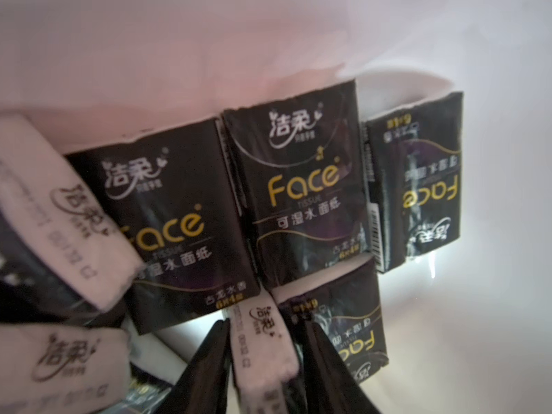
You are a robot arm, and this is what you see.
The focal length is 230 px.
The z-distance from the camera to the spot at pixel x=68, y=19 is 0.07 meters.
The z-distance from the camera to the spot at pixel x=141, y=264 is 0.07 meters.
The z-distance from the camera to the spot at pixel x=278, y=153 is 0.07 meters.
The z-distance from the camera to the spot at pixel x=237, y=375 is 0.07 meters.
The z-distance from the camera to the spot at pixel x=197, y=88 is 0.08 meters.
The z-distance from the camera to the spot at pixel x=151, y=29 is 0.07 meters.
